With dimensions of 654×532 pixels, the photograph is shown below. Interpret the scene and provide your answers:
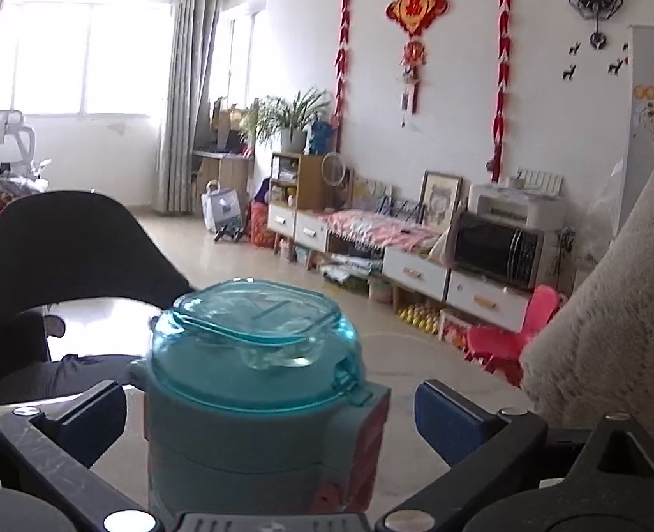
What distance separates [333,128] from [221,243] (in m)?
1.251

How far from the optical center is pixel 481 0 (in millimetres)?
2158

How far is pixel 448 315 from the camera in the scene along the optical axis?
211.5 cm

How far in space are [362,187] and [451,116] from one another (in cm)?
80.8

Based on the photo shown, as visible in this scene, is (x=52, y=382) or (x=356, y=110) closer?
(x=52, y=382)

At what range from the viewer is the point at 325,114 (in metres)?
3.254

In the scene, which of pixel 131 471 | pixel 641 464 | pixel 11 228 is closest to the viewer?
pixel 641 464

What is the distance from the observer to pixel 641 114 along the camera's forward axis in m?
1.208

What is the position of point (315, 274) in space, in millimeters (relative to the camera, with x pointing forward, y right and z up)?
(3038, -73, -53)

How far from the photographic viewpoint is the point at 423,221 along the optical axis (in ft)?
8.595

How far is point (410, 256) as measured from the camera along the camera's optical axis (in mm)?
2303

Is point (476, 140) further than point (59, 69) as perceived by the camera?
No

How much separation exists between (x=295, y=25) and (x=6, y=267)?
10.976 ft

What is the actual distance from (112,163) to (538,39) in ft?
12.220

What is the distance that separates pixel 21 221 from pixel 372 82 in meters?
2.505

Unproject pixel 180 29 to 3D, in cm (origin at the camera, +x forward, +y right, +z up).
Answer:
(398.0, -133.5, 226.0)

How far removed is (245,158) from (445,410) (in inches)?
159.06

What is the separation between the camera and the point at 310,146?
3241 mm

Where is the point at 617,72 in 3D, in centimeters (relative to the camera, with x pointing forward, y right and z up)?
(167.1, 128.8, 83.0)

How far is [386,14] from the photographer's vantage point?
2.703 meters

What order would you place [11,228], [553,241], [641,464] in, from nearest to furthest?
[641,464] < [11,228] < [553,241]

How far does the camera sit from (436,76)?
248.0 centimetres

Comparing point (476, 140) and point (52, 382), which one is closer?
point (52, 382)
